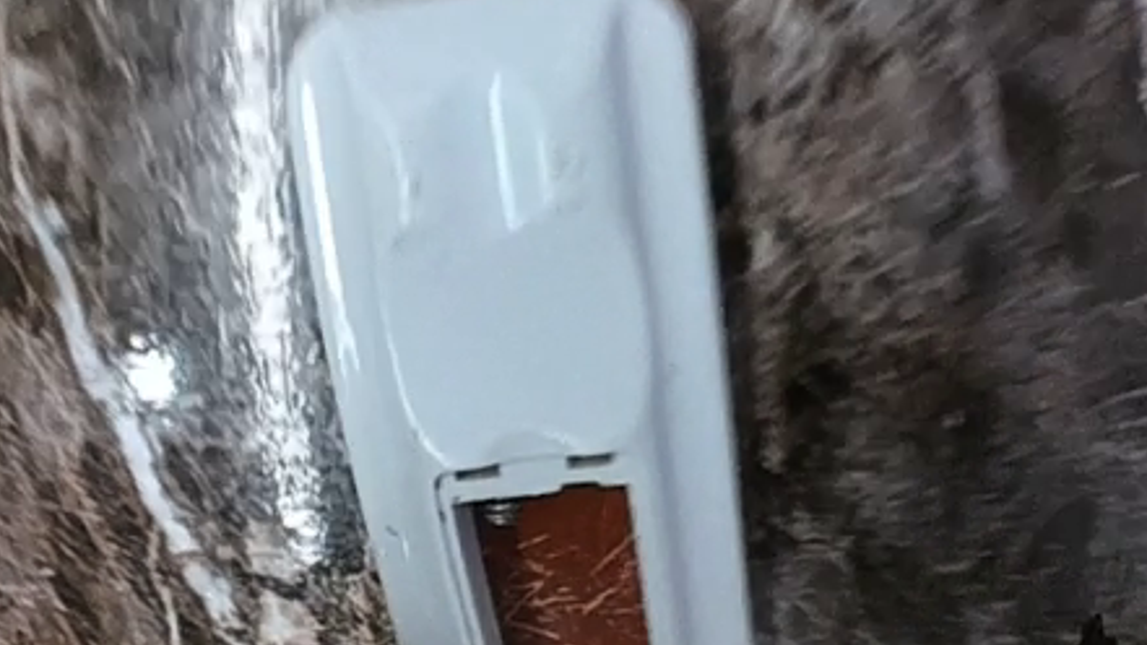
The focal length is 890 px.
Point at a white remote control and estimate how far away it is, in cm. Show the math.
Location: (521, 344)
Endpoints: (350, 450), (730, 404)
Size in pixels = sqrt((730 - 350)^2 + (450 - 404)^2) = 383 px
True size ≈ 4.6 cm
Depth = focal length * true size / size in pixels = 890 * 4.6 / 383 = 10.7 cm
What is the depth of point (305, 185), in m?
0.096
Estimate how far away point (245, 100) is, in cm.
11.1
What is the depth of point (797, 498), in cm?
12.8
